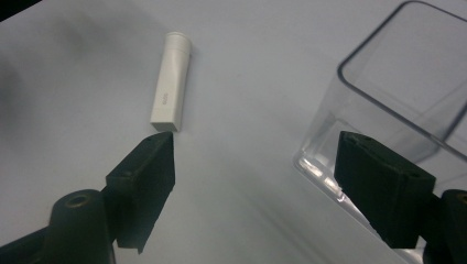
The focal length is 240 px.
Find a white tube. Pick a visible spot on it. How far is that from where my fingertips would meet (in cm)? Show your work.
Where the fingertips would meet: at (251, 150), depth ≈ 11.2 cm
White tube: at (165, 117), depth ≈ 17.9 cm
Forward = object depth − fingertip depth = 17.9 − 11.2 = 6.7 cm
Right of the fingertips ≈ -5.9 cm
Down from the fingertips ≈ -2.0 cm
Straight-line distance = √(forward² + right² + down²) = √(6.7² + (-5.9)² + (-2.0)²) = 9.1 cm
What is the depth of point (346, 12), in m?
0.246
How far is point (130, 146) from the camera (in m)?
0.191
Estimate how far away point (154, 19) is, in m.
0.261
